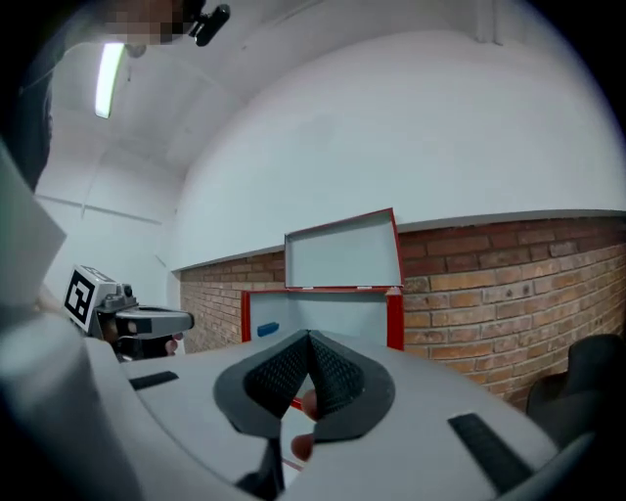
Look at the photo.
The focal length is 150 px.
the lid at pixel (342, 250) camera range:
423 millimeters
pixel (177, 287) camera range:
1635 millimeters
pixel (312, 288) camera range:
435 millimeters
